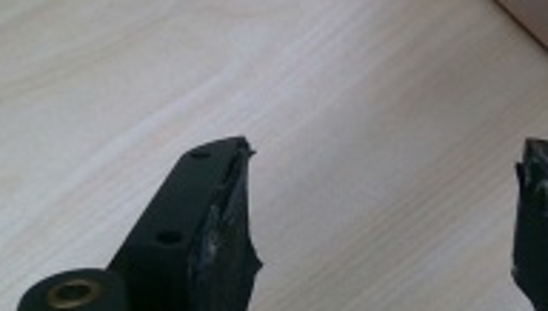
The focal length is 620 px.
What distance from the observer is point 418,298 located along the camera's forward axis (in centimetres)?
16.8

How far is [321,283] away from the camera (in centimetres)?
17.3

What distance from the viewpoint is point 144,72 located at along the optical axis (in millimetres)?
204

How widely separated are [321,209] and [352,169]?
15 millimetres

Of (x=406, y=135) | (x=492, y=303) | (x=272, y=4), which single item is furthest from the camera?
(x=272, y=4)

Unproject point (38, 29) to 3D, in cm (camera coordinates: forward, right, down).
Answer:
(21.4, -7.7, -4.2)

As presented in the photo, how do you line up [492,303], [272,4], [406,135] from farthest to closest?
[272,4] → [406,135] → [492,303]

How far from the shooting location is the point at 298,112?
193mm

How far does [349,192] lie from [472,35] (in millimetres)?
67

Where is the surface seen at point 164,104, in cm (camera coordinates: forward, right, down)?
(19.8, -3.4, -1.6)

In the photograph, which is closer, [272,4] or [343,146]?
[343,146]

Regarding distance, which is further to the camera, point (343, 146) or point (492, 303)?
point (343, 146)

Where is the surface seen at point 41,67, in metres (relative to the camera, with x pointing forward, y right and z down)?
(0.208, -0.074, -0.029)

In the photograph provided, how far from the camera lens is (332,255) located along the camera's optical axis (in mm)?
175

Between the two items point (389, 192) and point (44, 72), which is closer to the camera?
point (389, 192)

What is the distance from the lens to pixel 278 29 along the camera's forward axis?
20.5 centimetres

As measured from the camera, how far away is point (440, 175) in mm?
180

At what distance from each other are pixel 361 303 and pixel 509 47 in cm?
9.5

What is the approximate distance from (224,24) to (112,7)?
0.127ft

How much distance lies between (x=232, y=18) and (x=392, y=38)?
0.175ft

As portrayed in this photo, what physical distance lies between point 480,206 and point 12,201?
139 mm

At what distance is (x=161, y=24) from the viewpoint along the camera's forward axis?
0.210m

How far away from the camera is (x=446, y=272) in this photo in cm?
17.0
